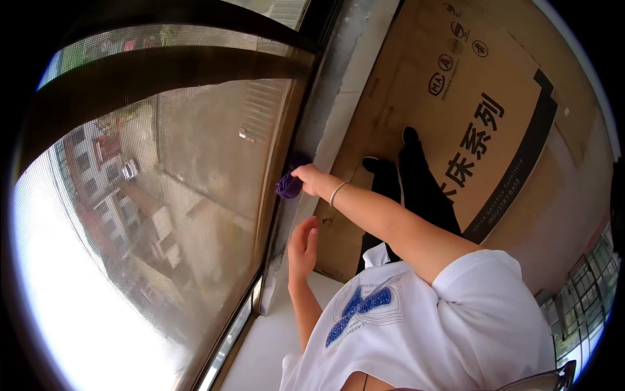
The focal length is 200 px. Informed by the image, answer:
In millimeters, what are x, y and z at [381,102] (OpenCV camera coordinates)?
(343, -592, 988)

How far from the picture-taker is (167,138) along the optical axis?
20.755 ft

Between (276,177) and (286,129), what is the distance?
148 mm

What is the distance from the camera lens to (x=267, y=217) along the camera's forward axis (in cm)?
67.1

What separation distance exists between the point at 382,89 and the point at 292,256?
3.355 feet

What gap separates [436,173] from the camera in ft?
3.710

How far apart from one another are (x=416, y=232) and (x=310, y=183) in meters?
0.270

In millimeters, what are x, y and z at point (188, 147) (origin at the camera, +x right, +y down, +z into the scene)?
(-5007, -2271, 6123)

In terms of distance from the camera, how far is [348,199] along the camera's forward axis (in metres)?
0.384

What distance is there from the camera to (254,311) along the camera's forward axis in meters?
1.349

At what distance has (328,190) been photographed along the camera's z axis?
0.429 meters

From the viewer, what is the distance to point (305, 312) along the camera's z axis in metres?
0.384

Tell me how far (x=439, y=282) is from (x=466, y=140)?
1.181 metres

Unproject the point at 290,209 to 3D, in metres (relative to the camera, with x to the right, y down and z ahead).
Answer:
(-0.108, 0.005, 0.717)

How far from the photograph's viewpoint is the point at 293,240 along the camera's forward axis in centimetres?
41.9

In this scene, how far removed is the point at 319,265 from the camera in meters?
1.783
